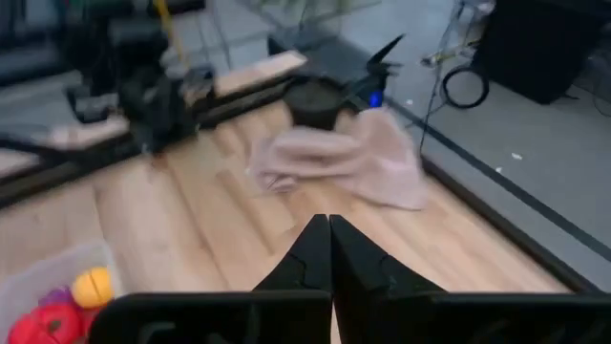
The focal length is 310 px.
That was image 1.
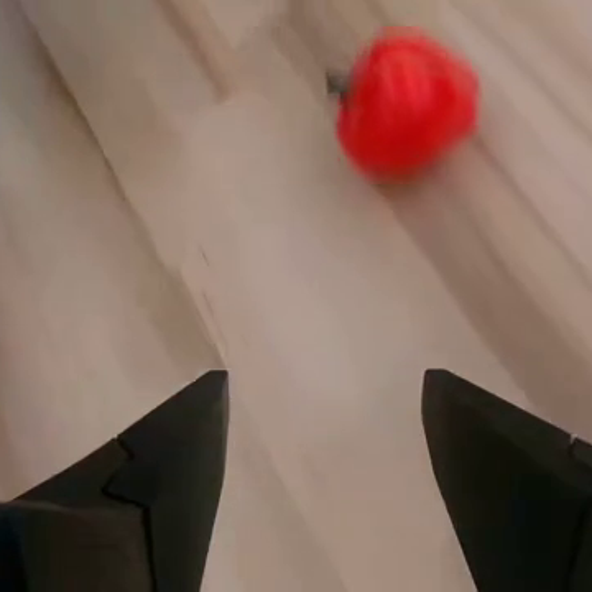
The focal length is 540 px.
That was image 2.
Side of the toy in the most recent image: right.
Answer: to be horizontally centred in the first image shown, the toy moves right.
